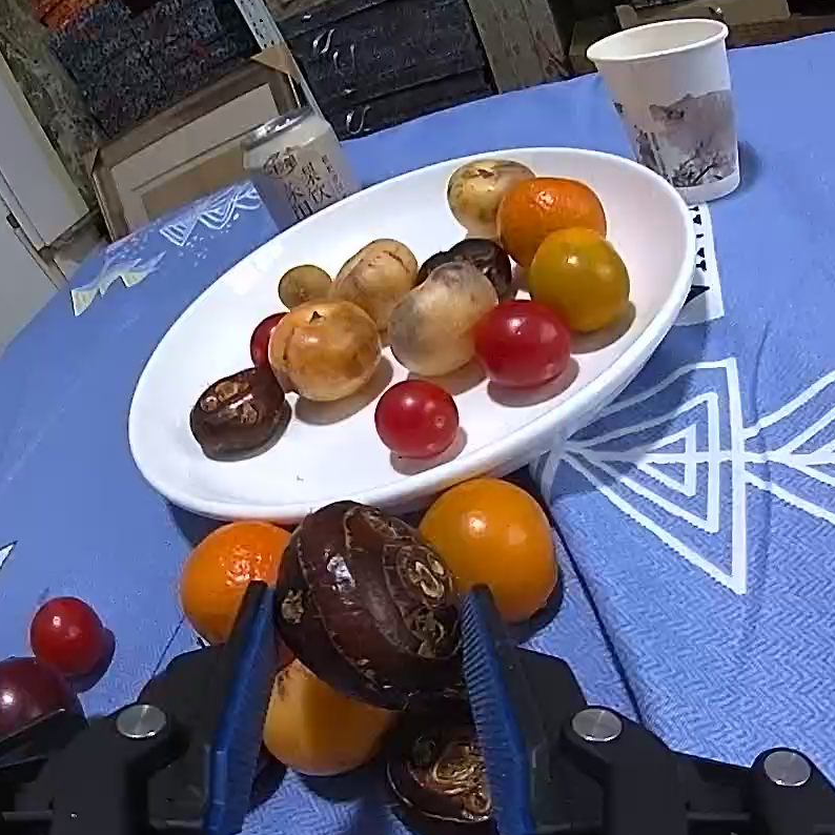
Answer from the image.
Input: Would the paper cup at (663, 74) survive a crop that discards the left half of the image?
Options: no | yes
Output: yes
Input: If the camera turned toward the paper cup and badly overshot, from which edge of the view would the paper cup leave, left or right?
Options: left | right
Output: left
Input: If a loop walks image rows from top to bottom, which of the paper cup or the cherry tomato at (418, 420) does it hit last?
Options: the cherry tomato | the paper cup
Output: the cherry tomato
